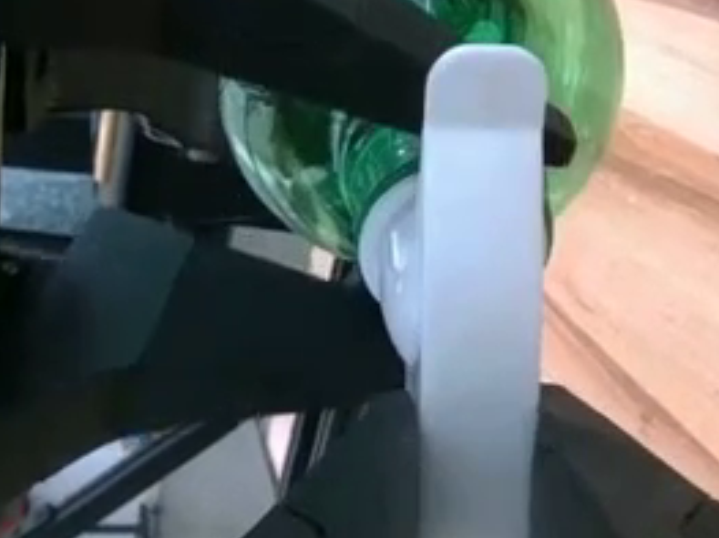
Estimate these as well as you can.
<question>Compute the depth of the spot at pixel <479, 307> in camera coordinates.</question>
<answer>about 9.9cm</answer>
<question>Does the gap between the lens and the spot at pixel <400, 512> exceed 4cm? Reply YES or NO.</question>
<answer>YES</answer>
<question>What's farther from the viewpoint: the spot at pixel <649, 159> or the spot at pixel <225, 47>?</question>
<answer>the spot at pixel <649, 159></answer>
<question>ok so the spot at pixel <570, 471> and the spot at pixel <649, 255>, which one is further away from the camera in this shot</question>
<answer>the spot at pixel <649, 255></answer>
<question>depth from camera for the spot at pixel <291, 370></question>
<answer>about 13.6cm</answer>
